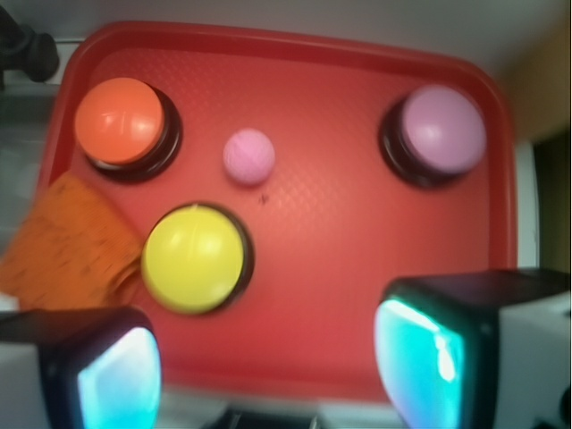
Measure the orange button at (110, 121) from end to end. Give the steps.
True size ≈ 7.0 cm
Opposite edges: (75, 121), (164, 121)
Apparent size = 164 - 75 = 89 px
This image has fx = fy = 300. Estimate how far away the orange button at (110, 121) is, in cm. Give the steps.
Depth = focal length · true size / apparent size = 300 · 7.0 / 89 = 23.6 cm
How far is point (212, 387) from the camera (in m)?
0.221
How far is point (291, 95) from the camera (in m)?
0.261
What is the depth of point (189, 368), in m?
0.225
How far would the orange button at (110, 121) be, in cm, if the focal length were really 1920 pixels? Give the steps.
Depth = focal length · true size / apparent size = 1920 · 7.0 / 89 = 151.0 cm
